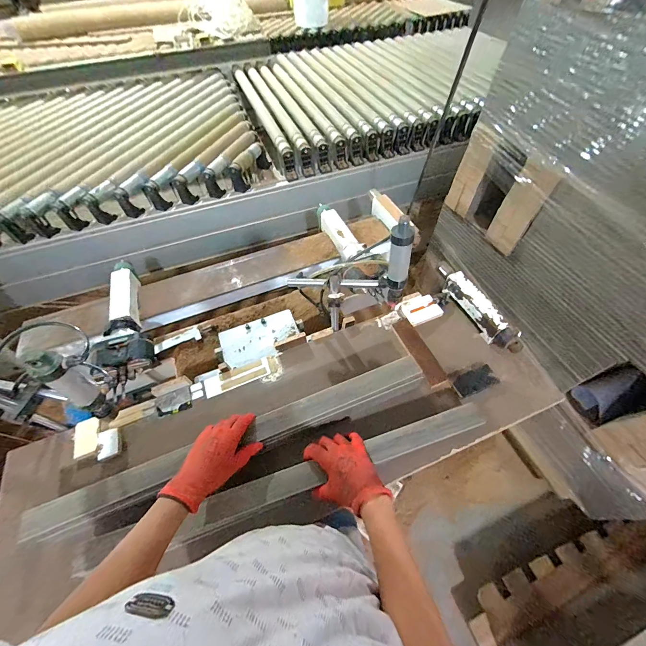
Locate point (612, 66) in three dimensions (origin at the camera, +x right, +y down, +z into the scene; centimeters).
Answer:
(68.4, -60.5, 70.8)

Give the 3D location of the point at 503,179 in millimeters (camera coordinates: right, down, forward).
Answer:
(624, -498, 1038)

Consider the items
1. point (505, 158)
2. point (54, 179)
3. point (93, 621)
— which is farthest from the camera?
point (54, 179)

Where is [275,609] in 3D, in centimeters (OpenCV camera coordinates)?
(-4.2, 25.1, 26.2)

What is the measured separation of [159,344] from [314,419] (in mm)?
738

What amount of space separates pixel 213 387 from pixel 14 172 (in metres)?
1.289

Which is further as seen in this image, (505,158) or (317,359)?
(505,158)

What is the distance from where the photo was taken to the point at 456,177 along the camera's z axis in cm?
120.7

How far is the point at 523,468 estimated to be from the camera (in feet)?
4.244

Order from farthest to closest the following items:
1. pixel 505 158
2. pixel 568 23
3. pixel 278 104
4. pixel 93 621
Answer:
pixel 278 104 → pixel 505 158 → pixel 568 23 → pixel 93 621

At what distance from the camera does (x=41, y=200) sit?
1.082 m

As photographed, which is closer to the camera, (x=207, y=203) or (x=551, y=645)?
(x=551, y=645)

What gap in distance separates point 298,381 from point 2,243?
4.025 feet

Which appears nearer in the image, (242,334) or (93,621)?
(93,621)

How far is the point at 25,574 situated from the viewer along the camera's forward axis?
54.5cm

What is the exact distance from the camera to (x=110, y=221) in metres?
1.175

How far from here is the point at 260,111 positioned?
151.2cm

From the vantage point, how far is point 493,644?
95.9 centimetres

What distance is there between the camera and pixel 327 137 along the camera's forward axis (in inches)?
50.82

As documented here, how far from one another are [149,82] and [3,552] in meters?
2.086

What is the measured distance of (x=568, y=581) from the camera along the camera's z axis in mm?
1003

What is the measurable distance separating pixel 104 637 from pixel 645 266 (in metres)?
1.251

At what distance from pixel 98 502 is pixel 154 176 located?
1.080 m
